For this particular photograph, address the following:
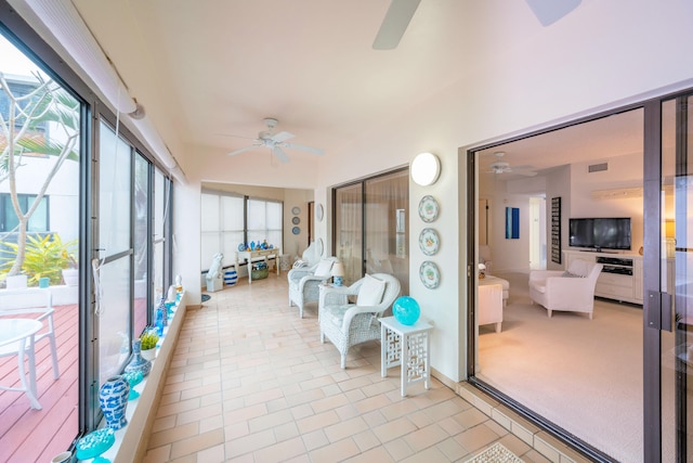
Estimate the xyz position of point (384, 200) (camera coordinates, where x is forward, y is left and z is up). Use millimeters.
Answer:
(3799, -533, 435)

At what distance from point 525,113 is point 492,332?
2.74 meters

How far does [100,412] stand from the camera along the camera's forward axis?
1530 millimetres

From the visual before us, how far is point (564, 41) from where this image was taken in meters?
1.64

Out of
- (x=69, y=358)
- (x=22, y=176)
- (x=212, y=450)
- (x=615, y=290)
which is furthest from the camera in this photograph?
(x=615, y=290)

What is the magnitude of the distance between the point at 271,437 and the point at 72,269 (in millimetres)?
1556

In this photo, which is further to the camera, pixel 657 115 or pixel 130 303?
pixel 130 303

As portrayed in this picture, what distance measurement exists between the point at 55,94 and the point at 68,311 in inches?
37.7

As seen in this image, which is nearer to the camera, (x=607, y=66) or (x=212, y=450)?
(x=607, y=66)

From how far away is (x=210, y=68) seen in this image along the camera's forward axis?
7.38ft

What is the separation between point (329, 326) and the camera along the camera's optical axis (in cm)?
304

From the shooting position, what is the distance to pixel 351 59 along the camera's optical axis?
211cm

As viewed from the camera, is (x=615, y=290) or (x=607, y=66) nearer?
(x=607, y=66)

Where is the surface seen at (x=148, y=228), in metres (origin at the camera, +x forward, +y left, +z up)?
(2.76, 1.99, 0.03)

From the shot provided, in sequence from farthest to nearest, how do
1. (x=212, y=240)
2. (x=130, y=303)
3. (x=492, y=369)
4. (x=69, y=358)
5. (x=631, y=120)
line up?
(x=212, y=240)
(x=631, y=120)
(x=492, y=369)
(x=130, y=303)
(x=69, y=358)

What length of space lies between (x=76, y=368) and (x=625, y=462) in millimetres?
2982

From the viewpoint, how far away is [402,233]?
3445 millimetres

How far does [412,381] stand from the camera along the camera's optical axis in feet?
7.90

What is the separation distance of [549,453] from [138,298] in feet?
11.1

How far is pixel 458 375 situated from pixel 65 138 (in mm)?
3027

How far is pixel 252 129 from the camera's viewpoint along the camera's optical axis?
372cm

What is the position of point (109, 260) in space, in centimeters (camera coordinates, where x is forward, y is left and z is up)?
(167, 144, -18)

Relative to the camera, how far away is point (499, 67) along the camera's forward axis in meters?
2.02
